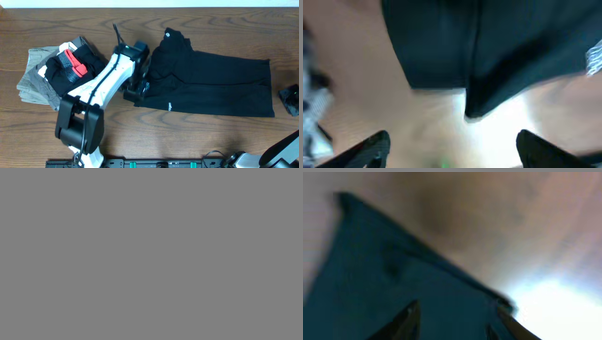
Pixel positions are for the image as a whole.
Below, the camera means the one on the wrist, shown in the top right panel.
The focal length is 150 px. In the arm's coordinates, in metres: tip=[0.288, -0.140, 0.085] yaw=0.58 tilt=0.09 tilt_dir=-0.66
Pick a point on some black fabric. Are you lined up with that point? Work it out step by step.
Black fabric: at (443, 42)
Spot straight below the gripper: (450, 70)
Error right in the picture ≈ -0.008 m
Error up in the picture ≈ 0.033 m
Picture right, in the arm's axes = (cos(yaw), sin(yaw)) = (cos(0.58), sin(0.58)) = (0.836, 0.548)
Picture up, in the arm's axes = (-sin(yaw), cos(yaw)) = (-0.548, 0.836)
Move = error right × picture right + error up × picture up = -0.008 × (0.836, 0.548) + 0.033 × (-0.548, 0.836) = (-0.025, 0.023) m
Goal = tip + move = (0.288, -0.140) + (-0.025, 0.023) = (0.263, -0.117) m
Distance to move = √((-0.025)² + 0.023²) = 0.034 m
Lined up (within 0.02 m)? 0.034 ≥ 0.02, so no
